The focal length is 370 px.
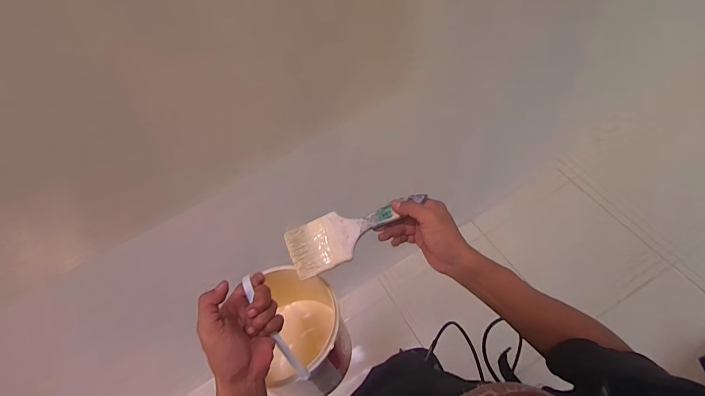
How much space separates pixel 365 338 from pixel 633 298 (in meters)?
1.15

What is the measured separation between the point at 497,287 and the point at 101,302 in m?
1.72

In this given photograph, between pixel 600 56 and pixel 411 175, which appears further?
pixel 600 56

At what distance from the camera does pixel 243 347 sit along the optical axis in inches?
16.12

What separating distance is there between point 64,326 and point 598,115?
2441mm

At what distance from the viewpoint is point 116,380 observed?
1674 millimetres

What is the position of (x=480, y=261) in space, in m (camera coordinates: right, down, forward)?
(0.167, 0.083, 0.486)

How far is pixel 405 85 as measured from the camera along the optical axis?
75.9cm

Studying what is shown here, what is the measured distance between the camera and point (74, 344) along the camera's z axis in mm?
1498

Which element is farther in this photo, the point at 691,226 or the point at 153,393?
the point at 153,393

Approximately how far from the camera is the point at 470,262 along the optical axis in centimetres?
48.5

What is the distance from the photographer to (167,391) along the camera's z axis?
6.123 ft

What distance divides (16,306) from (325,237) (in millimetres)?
1299

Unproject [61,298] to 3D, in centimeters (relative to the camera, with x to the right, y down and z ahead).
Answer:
(-109.4, 37.8, 140.1)

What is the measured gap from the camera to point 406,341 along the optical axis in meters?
1.50

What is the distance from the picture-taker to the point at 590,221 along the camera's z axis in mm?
1663

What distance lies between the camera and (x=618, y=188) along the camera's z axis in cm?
156.0

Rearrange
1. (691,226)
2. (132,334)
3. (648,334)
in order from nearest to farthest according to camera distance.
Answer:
1. (691,226)
2. (648,334)
3. (132,334)

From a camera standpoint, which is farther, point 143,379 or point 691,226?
point 143,379

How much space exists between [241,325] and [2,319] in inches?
49.61

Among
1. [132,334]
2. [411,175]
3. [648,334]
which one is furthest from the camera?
[132,334]

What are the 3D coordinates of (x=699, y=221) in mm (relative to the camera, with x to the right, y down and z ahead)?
(1296, 87, 1391)

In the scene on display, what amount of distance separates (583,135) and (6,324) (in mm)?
2387
